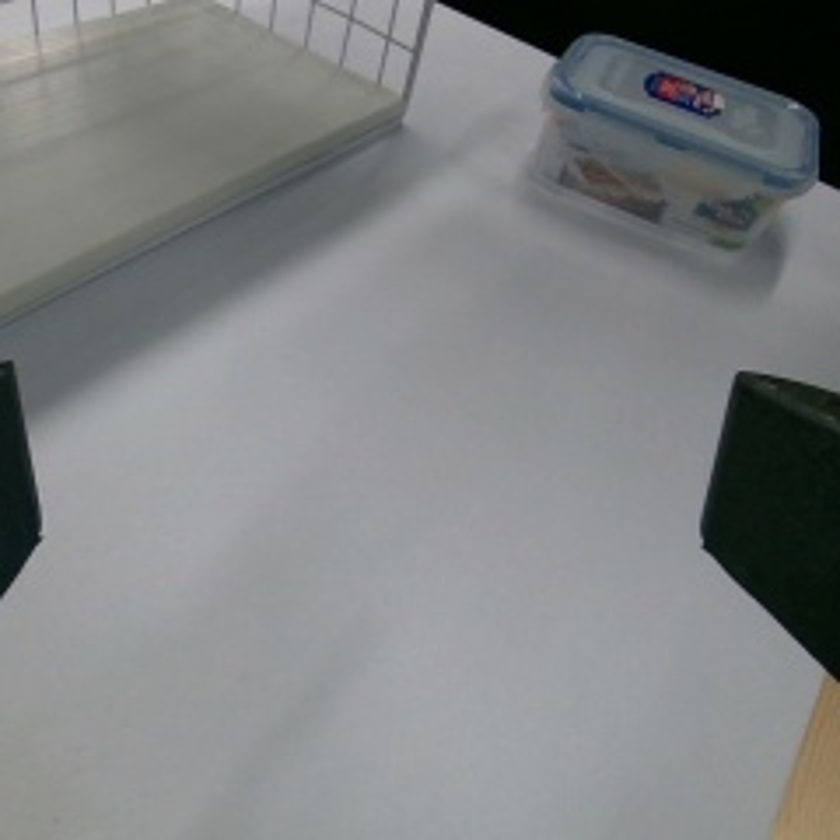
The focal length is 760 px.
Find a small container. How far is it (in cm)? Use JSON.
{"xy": [677, 141], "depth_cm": 33.9}
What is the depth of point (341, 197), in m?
0.35
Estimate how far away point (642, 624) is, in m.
0.23
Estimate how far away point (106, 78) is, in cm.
36.1
